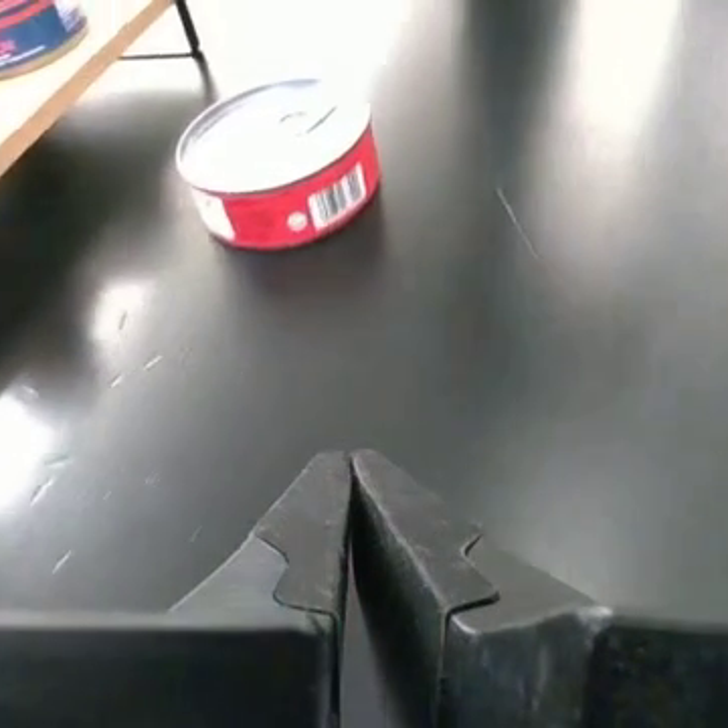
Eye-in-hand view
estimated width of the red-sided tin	3.1 inches.
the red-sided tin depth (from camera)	10.4 inches.
